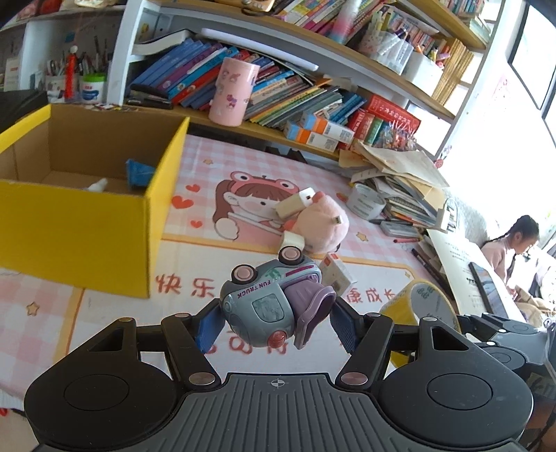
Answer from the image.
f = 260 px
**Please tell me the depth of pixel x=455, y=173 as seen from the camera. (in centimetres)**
About 109.8 centimetres.

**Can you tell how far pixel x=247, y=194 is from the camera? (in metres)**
About 0.438 metres.

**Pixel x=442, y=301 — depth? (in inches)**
About 9.0 inches.

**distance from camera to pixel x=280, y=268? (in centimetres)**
About 13.1 centimetres.

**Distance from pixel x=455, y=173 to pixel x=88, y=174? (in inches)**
About 57.7 inches.

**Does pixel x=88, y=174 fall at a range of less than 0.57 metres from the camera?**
Yes.

